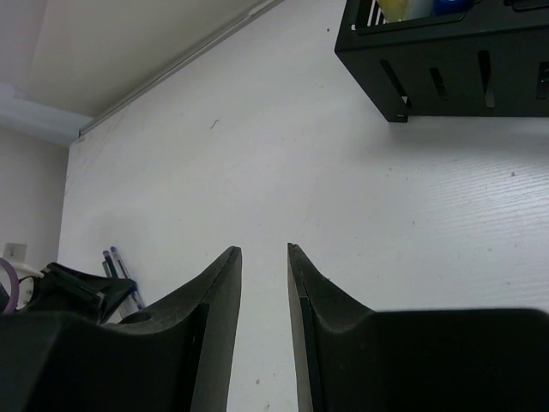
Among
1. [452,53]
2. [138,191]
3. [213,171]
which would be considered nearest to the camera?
[452,53]

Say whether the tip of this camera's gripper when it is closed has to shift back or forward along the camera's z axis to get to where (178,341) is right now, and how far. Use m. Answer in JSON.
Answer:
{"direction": "back", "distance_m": 0.093}

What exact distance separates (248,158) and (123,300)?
0.293 metres

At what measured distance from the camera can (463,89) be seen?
0.246 meters

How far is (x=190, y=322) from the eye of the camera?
0.226 feet

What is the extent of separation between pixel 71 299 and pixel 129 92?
17.87 inches

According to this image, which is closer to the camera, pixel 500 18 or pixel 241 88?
pixel 500 18

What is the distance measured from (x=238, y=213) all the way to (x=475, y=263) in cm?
27.1

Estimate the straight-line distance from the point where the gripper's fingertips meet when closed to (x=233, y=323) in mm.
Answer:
36

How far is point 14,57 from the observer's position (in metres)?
0.615

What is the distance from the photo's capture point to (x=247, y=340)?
39.3cm

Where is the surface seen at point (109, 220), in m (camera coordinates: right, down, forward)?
(-0.308, 0.021, 0.622)

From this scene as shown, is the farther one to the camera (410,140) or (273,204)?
(273,204)

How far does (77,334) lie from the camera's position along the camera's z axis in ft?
0.112

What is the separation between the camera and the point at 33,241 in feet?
2.451

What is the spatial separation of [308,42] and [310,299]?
0.418 metres

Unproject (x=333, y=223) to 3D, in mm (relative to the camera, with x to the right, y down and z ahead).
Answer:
(61, 16, 360)

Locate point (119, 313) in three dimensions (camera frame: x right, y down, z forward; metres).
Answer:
(-0.253, 0.170, 0.543)

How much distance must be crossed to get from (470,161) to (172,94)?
0.481 m

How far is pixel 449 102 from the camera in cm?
27.0

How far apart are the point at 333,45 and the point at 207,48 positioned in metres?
0.248

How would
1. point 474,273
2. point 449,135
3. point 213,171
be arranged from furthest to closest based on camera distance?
point 213,171
point 449,135
point 474,273

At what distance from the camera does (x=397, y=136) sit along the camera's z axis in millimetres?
339

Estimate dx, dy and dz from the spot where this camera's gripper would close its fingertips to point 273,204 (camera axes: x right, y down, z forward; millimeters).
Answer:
(2, -24, 262)

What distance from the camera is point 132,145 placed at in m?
0.628

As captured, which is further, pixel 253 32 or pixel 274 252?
pixel 253 32

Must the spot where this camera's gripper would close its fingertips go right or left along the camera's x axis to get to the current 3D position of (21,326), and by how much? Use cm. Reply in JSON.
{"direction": "left", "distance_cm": 2.0}
